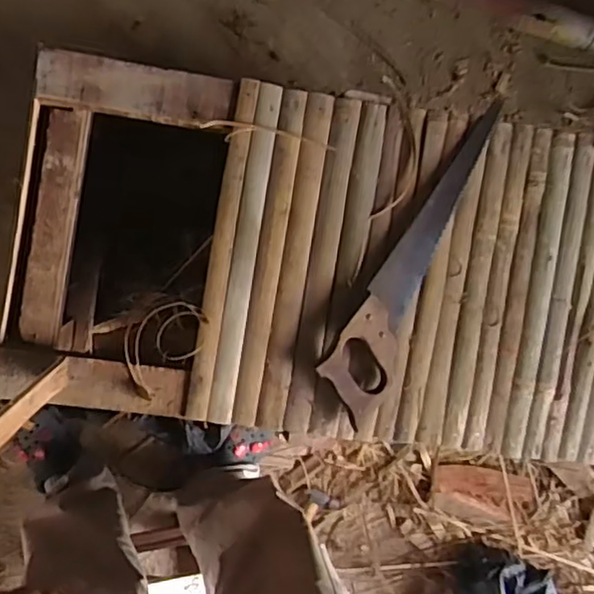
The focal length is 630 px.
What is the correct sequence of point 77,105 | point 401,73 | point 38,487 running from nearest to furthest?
point 77,105 < point 38,487 < point 401,73

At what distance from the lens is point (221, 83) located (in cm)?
75.5

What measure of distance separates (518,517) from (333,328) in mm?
830

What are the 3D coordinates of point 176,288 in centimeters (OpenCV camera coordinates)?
(-21.4, -1.3, 109.8)

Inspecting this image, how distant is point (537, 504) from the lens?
1347mm

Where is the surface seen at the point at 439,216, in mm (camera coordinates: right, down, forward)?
(171, -97, 789)

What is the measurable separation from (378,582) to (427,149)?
952 mm

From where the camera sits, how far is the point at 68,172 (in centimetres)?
75.4

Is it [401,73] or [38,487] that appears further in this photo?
[401,73]

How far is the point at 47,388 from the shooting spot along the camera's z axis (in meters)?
0.666

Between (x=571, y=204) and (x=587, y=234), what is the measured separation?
0.044 meters

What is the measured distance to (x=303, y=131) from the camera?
0.762 meters

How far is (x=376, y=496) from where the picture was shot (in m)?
1.319

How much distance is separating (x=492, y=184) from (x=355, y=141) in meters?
0.179

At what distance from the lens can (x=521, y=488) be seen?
1.334 meters

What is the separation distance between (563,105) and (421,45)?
1.029 ft

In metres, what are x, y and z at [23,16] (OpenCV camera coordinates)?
(-0.485, -0.495, 1.095)

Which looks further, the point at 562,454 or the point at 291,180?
the point at 562,454

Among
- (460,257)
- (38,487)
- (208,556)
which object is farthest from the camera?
(38,487)

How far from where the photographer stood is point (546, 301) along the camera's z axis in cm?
83.0

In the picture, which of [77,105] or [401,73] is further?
[401,73]

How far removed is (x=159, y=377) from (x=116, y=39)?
709 millimetres

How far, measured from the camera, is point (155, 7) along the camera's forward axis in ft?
3.751
